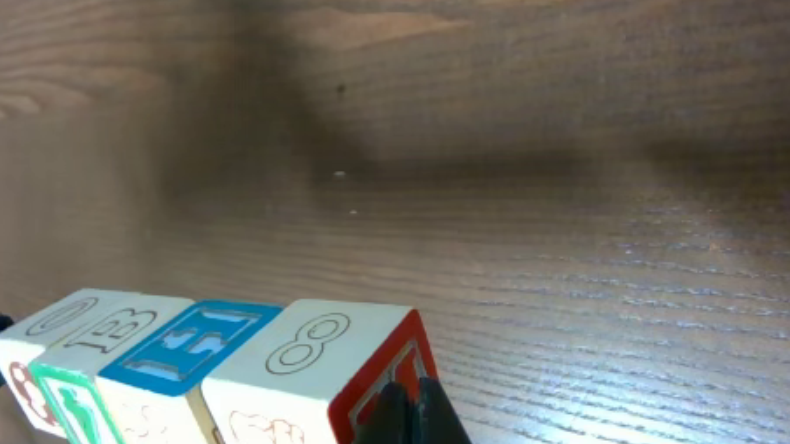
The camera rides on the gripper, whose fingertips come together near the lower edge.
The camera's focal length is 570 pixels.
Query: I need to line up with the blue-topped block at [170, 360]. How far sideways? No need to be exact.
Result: left: 5 cm
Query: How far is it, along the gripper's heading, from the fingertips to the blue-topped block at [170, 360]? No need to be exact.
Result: 2 cm
